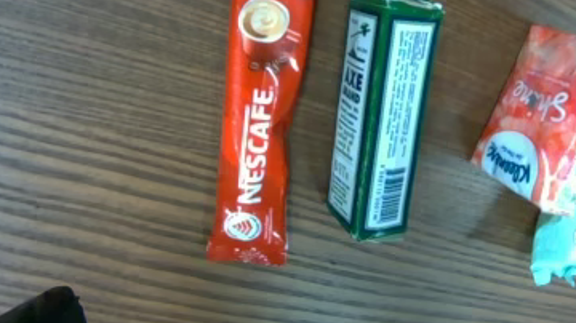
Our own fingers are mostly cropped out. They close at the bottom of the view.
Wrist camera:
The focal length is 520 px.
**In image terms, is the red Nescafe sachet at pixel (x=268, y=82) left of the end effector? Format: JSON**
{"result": true}

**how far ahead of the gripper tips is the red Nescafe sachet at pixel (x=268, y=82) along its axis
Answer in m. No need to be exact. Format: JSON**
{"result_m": 0.11}

